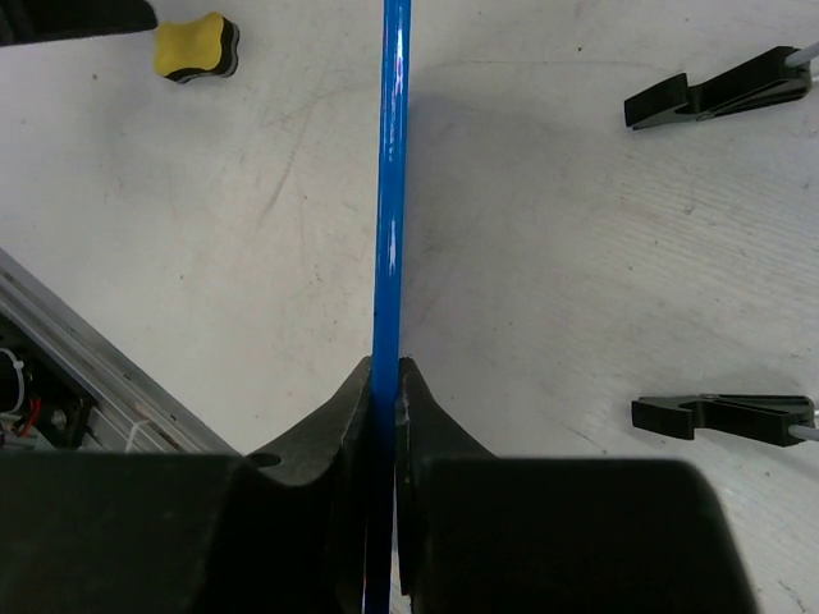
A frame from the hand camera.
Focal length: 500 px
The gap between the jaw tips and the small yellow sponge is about 0.336 m.
